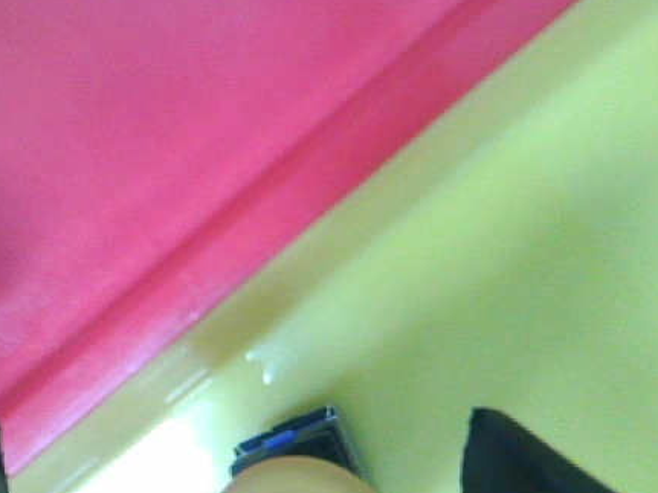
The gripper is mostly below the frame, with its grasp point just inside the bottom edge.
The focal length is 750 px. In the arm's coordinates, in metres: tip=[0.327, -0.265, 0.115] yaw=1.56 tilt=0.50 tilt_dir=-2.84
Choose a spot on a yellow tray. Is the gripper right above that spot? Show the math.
Yellow tray: at (527, 267)
Where the gripper would land: (307, 418)
Offset right in the picture ~ 0.061 m
Offset up in the picture ~ 0.040 m
Picture right, in the arm's axes = (cos(yaw), sin(yaw)) = (cos(1.56), sin(1.56)) = (0.011, 1.000)
Picture up, in the arm's axes = (-sin(yaw), cos(yaw)) = (-1.000, 0.011)
Move = offset right * picture right + offset up * picture up = 0.061 * (0.011, 1.000) + 0.040 * (-1.000, 0.011) = (-0.039, 0.061) m
Target = tip + move = (0.327, -0.265) + (-0.039, 0.061) = (0.288, -0.204) m
Distance to move = sqrt((-0.039)**2 + 0.061**2) = 0.072 m
Lined up (within 0.02 m)? 0.072 >= 0.02, so no
